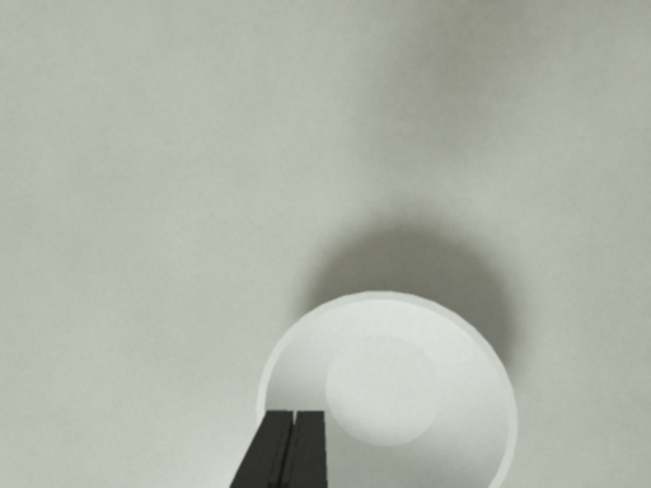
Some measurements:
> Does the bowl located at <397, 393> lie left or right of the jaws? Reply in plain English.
With respect to the fingers, the bowl located at <397, 393> is located on the right.
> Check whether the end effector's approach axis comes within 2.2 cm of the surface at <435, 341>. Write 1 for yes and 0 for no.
0
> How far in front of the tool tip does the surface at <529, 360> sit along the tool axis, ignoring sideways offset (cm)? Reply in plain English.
Along the gripper's pointing direction, the surface at <529, 360> lies ahead of the fingertips by 8.1 cm.
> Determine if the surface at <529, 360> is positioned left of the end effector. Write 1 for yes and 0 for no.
0
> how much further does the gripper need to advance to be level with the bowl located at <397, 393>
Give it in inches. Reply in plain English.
The gripper's remaining advance to be level with the bowl located at <397, 393> is 3.2 in.
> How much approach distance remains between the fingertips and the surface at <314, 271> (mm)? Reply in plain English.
The gripper's remaining advance to be level with the surface at <314, 271> is 89 mm.
